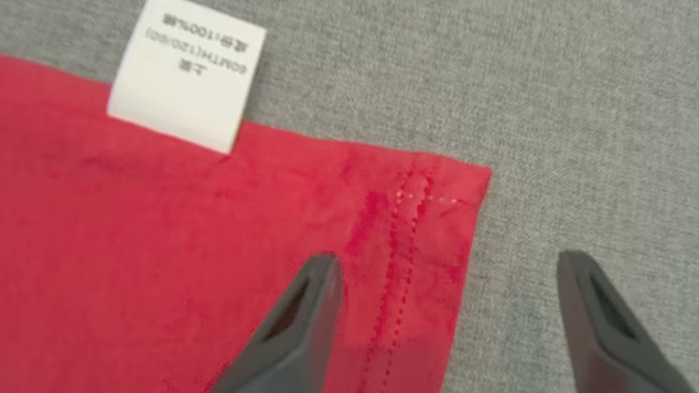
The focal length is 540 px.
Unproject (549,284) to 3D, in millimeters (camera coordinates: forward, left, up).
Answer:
(134, -51, -23)

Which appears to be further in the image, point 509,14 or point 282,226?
point 509,14

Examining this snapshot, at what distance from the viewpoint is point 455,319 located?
0.127 m

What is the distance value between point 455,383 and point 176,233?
0.073 meters

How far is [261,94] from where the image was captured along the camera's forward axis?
141mm

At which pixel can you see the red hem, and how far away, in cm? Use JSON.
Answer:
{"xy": [399, 250], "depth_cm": 12.9}

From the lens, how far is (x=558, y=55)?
15.2cm

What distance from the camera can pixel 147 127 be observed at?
128mm

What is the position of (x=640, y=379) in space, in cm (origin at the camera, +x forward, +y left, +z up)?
(7.1, -4.1, -2.6)

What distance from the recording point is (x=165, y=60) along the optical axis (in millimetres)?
127

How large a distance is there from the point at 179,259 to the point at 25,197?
35mm

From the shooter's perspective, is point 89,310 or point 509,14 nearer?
point 89,310

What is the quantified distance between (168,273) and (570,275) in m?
0.086

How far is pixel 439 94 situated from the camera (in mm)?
145

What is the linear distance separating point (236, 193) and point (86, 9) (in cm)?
6.0

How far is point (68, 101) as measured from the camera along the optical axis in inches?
5.14

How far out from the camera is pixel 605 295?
0.088 metres

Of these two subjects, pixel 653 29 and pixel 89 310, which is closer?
pixel 89 310
